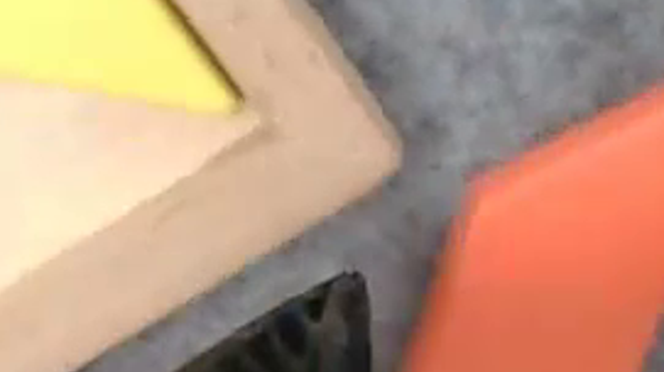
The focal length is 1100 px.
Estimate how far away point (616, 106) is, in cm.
12.3
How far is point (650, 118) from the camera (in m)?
0.12
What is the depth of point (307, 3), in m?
0.12
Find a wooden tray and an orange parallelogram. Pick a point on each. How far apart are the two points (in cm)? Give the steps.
Wooden tray: pixel (128, 258), depth ≈ 11.9 cm
Orange parallelogram: pixel (554, 285), depth ≈ 12.4 cm
Offset in the image plane ≈ 4.7 cm
Depth offset = 12.4 - 11.9 = 0.5 cm
Straight-line distance = √(offset in the image plane² + depth offset²) = √(4.7² + 0.5²) = 4.7 cm
